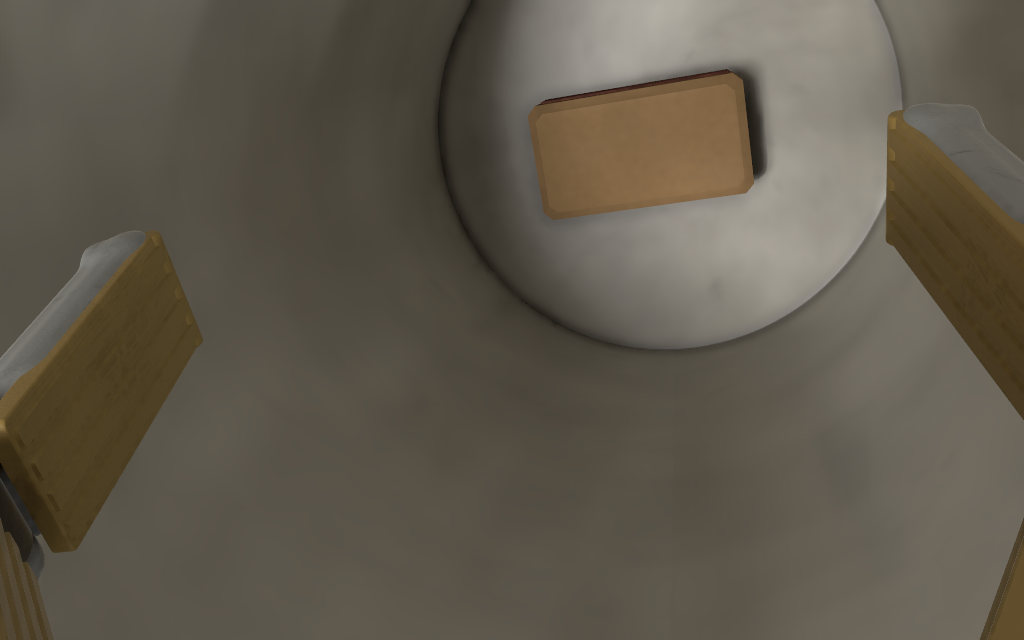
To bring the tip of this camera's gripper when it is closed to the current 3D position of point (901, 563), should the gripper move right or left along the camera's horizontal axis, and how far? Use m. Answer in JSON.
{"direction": "right", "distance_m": 0.113}

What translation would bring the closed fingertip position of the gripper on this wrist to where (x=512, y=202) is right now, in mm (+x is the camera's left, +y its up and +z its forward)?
(1, 48, 333)

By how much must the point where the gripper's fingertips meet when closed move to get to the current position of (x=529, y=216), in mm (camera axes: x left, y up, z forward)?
(-8, 41, 333)

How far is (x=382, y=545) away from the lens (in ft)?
1.040

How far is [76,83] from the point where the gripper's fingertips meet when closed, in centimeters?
13.9

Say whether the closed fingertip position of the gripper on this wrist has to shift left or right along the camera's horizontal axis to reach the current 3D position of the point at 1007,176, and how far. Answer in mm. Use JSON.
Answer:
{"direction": "right", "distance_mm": 67}

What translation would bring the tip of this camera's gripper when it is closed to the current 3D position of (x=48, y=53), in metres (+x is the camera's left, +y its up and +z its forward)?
(0.111, 0.050, 0.059)

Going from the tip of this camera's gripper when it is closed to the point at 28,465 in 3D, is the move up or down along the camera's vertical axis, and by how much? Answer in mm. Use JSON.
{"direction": "down", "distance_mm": 33}

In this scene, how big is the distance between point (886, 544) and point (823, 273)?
21.1 centimetres

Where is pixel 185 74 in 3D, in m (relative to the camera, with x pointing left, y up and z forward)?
(0.095, 0.072, 0.286)

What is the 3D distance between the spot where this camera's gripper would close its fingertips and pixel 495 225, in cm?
34.1

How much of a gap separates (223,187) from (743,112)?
0.789ft

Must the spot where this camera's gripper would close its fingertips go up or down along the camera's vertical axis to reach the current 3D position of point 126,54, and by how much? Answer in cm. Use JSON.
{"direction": "up", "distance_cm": 5.7}

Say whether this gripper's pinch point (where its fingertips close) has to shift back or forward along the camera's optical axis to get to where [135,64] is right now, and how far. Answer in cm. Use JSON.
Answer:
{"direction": "forward", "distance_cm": 9.1}

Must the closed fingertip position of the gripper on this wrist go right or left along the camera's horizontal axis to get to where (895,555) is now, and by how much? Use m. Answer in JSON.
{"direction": "right", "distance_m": 0.113}

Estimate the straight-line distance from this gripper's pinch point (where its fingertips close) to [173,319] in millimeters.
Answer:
64

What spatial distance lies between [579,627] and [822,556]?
0.081 meters

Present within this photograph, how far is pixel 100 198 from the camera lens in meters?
0.262

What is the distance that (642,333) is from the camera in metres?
0.512

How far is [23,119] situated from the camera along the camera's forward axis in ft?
0.756
